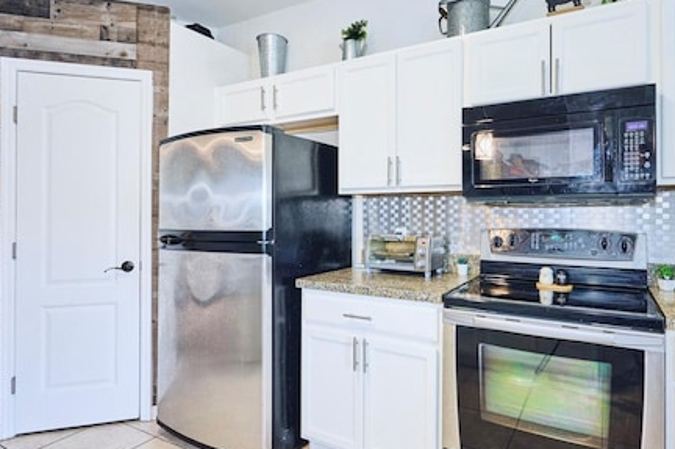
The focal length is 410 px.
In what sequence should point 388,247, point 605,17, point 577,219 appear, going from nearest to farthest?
point 605,17
point 577,219
point 388,247

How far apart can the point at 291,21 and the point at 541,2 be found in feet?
5.95

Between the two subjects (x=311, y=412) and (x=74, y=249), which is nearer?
(x=311, y=412)

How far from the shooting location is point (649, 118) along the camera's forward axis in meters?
1.47

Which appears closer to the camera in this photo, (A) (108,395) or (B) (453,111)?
(B) (453,111)

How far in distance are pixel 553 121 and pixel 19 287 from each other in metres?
3.10

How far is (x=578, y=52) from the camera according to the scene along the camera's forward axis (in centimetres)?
168

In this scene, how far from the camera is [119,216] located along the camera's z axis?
9.38ft

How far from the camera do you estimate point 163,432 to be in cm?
270

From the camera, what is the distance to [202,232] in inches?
92.6

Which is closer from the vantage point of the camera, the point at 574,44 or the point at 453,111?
the point at 574,44

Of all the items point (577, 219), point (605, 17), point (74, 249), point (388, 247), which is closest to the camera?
point (605, 17)

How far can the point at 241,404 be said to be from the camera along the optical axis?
2.22 m

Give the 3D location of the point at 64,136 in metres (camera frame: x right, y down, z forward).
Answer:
(-1.65, -0.55, 2.78)

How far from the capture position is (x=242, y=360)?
87.0 inches

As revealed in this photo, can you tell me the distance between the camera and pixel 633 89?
59.2 inches

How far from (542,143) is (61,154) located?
2.80 m

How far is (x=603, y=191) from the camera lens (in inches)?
61.8

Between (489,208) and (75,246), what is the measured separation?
2.53 m

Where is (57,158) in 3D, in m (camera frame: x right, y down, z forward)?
(-1.69, -0.41, 2.78)

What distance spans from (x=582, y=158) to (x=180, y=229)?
210 cm

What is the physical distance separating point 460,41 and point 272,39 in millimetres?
1443

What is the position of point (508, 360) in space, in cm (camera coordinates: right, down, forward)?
(69, 54, 158)
